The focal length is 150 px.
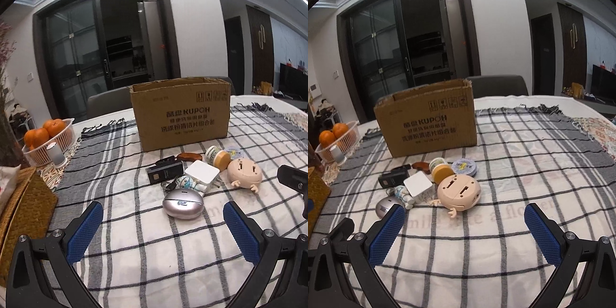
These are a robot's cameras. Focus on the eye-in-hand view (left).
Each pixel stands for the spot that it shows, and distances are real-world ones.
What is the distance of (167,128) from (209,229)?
23.1 cm

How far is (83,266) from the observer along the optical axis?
15.2cm

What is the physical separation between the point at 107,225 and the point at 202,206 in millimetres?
157

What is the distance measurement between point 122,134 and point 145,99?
215 millimetres

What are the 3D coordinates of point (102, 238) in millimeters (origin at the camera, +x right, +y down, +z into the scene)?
(-84, 132, 194)

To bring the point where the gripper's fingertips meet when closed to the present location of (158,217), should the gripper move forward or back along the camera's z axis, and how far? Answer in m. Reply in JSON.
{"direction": "forward", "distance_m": 0.087}

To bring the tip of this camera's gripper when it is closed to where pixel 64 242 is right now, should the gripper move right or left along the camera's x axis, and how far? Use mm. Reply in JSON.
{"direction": "left", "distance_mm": 58}

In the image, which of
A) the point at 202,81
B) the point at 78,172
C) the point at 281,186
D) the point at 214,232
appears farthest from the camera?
the point at 202,81

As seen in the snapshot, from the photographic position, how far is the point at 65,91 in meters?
1.402

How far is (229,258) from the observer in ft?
0.447

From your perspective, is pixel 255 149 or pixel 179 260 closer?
pixel 179 260

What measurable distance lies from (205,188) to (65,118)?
6.262ft

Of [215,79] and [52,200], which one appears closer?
[52,200]

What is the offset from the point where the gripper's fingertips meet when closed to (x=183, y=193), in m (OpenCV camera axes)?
(0.036, 0.019, 0.083)

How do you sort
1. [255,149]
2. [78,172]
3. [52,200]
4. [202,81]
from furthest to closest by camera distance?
[202,81] → [78,172] → [255,149] → [52,200]

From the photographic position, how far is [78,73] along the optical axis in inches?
51.86

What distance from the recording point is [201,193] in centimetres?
22.4

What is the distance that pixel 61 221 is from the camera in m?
0.225

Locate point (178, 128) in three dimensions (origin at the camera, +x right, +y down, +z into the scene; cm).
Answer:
(5.5, -5.9, 33.2)

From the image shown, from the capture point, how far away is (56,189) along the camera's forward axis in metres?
0.304

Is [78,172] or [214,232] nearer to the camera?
[214,232]

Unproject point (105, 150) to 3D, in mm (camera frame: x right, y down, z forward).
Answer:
(-142, -11, 411)

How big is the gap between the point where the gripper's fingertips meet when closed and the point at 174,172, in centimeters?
15.0

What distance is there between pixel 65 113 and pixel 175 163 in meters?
1.815

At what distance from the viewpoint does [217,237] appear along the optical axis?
0.166m

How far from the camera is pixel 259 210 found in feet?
0.588

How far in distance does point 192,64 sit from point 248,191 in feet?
5.033
